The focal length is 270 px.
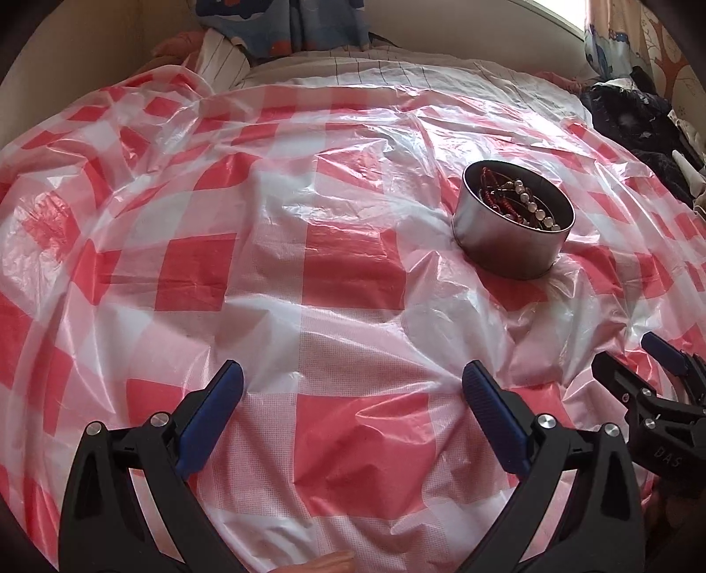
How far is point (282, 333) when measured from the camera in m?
0.132

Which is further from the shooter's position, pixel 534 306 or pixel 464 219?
pixel 464 219

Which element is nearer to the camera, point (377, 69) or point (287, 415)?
point (287, 415)

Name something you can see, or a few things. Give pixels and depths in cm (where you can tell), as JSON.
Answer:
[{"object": "round metal tin", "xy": [511, 246], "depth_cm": 16.0}, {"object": "pale bead bracelet", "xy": [525, 205]}, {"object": "red-and-white checked plastic sheet", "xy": [343, 273], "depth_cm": 15.2}]

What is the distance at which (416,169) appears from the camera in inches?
9.09

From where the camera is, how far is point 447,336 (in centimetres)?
13.2

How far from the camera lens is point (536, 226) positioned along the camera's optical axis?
0.554ft

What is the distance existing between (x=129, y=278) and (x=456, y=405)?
0.226 meters

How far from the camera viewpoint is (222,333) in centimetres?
13.4

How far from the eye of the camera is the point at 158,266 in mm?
157

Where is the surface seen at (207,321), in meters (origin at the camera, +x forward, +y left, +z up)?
(0.142, 0.083, -0.020)

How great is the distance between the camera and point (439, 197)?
0.738 feet

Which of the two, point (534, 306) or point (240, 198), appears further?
point (240, 198)

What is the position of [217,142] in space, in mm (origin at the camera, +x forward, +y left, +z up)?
(284, 171, 186)

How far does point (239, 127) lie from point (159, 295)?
271mm

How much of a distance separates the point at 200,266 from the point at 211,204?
0.190ft

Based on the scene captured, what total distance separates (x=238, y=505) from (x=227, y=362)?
0.215ft

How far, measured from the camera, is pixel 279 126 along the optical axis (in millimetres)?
269
